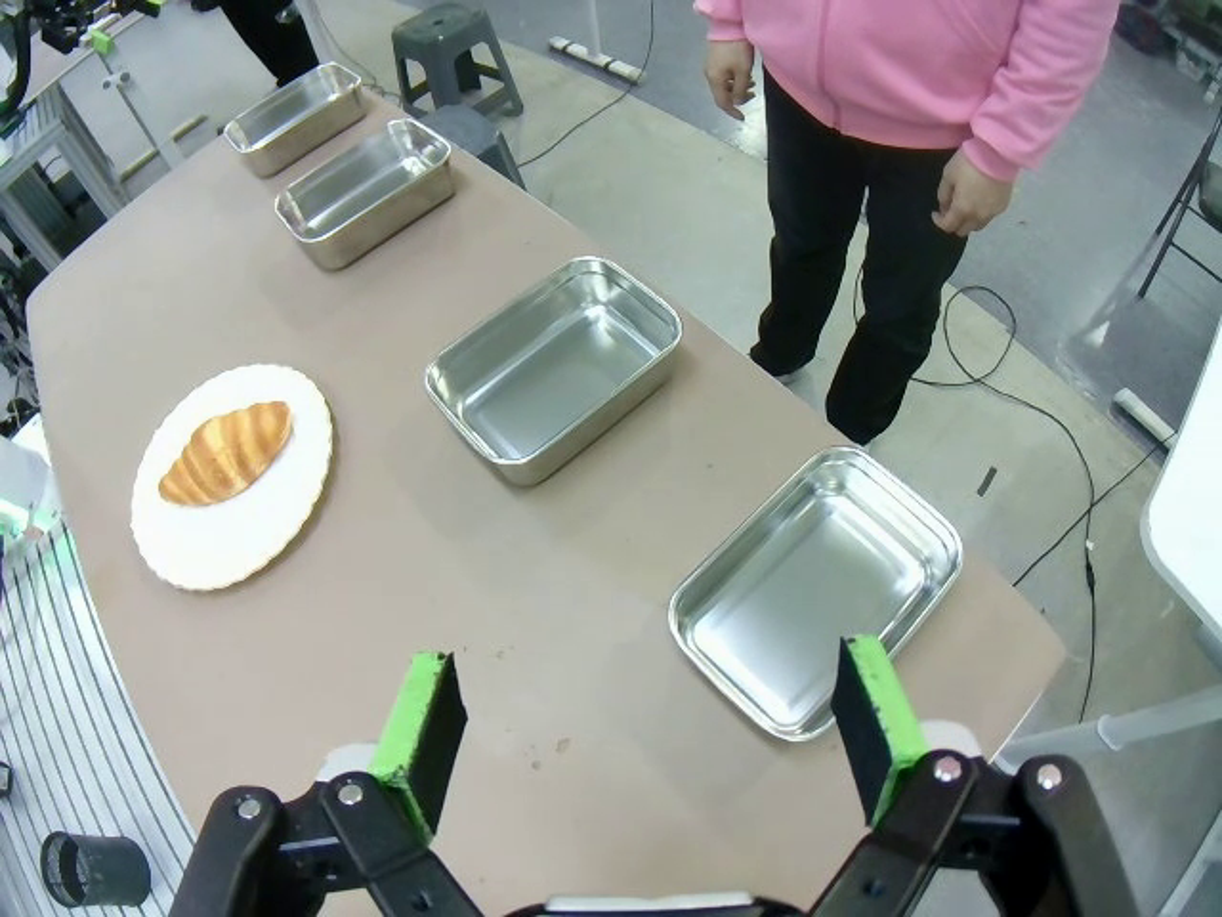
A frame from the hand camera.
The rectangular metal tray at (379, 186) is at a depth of 707mm.
